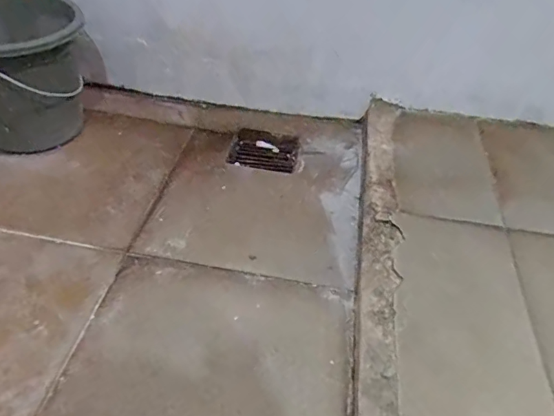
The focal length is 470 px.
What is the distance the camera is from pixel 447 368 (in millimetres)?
628

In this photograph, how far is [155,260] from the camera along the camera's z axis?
803 mm

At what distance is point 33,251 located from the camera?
2.585ft

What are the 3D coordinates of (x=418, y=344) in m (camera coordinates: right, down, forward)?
(0.195, 0.189, 0.653)

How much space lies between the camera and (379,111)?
1.058 meters

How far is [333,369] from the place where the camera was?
67.7 centimetres

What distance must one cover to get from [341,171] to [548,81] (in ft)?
1.645

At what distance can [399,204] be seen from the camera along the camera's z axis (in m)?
0.861

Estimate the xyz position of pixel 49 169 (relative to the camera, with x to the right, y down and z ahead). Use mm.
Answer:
(-455, -77, 945)

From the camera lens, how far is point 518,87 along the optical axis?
105.5 cm

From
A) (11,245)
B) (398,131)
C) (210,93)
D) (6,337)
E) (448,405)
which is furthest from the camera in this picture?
(210,93)

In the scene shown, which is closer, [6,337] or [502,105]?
[6,337]

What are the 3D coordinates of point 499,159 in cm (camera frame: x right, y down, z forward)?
(44.8, -9.8, 95.0)

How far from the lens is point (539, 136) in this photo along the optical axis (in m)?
0.995

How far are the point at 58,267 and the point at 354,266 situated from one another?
1.615 feet

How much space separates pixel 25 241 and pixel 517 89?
1049 millimetres

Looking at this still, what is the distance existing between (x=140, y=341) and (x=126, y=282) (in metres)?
0.120

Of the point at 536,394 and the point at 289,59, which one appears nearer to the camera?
the point at 536,394

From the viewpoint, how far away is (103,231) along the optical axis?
85.9cm

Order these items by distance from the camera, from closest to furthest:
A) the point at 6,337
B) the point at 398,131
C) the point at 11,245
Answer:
the point at 6,337 < the point at 11,245 < the point at 398,131

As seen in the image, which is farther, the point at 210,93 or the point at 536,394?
the point at 210,93

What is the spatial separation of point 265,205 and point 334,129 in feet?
1.046

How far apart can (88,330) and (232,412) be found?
24.6cm
